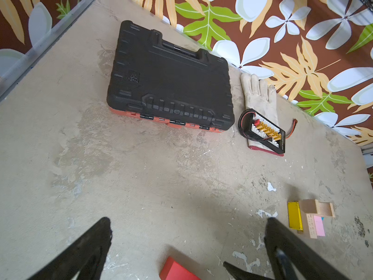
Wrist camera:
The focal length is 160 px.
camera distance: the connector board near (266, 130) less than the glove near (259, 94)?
yep

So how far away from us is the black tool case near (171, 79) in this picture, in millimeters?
317 mm, roughly.

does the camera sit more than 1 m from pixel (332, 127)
nope

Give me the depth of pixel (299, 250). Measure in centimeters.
Depth: 6.9 cm.

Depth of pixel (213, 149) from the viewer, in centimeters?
Somewhere near 37.7 cm.

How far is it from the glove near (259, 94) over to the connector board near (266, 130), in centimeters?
The distance is about 13.0 cm.

